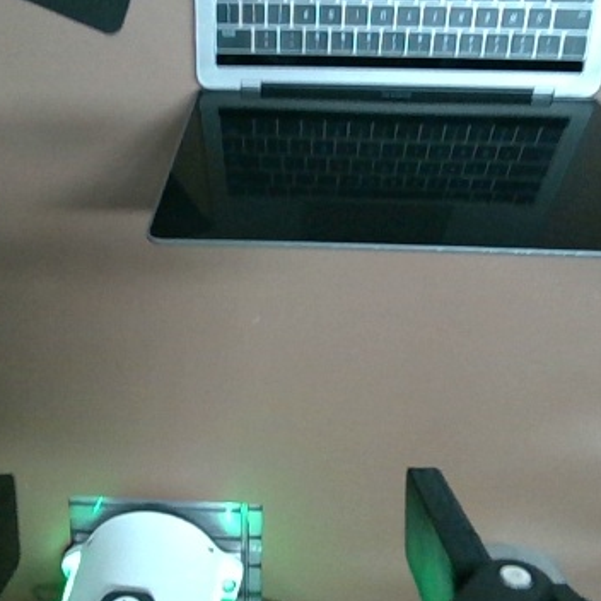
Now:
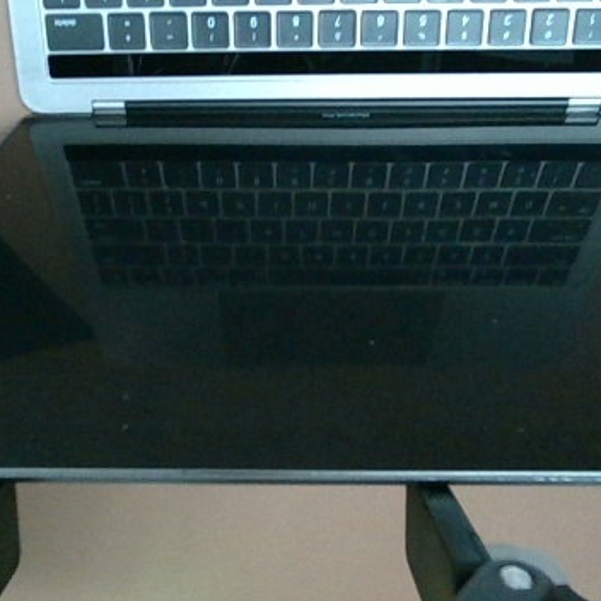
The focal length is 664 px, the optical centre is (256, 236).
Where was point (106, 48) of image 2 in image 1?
[252, 50]
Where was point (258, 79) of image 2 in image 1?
[344, 70]
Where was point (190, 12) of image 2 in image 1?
[305, 30]
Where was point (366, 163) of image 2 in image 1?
[406, 124]
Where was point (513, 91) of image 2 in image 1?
[499, 83]
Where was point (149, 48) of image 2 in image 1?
[278, 51]
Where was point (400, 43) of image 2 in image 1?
[431, 52]
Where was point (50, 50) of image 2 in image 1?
[218, 49]
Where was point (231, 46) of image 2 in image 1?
[328, 51]
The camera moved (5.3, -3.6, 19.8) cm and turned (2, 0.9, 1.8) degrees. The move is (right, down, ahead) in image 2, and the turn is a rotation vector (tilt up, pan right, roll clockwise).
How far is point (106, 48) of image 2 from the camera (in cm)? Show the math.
Same point in image 1: (252, 50)
Lens distortion: small
Corrected for the turn = (252, 50) rotated by (-2, -0.9, -1.8) degrees = (236, 75)
Shift in x = 236 - 106 = 130 px
Pixels from centre = 236 - 256 = -20 px
Depth = (focal length * move right - pixels from centre * move ahead) / shift = (664 * 5.3 - (-20) * 19.8) / 130 = (3519.2 - (-396)) / 130 = 3915.2 / 130 = 30.1 cm
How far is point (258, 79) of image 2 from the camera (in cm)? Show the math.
Same point in image 1: (344, 70)
Lens distortion: small
Corrected for the turn = (344, 70) rotated by (-2, -0.9, -1.8) degrees = (328, 92)
Shift in x = 328 - 258 = 70 px
Pixels from centre = 328 - 256 = 72 px
Depth = (focal length * move right - pixels from centre * move ahead) / shift = (664 * 5.3 - 72 * 19.8) / 70 = (3519.2 - 1425.6) / 70 = 2093.6 / 70 = 29.9 cm
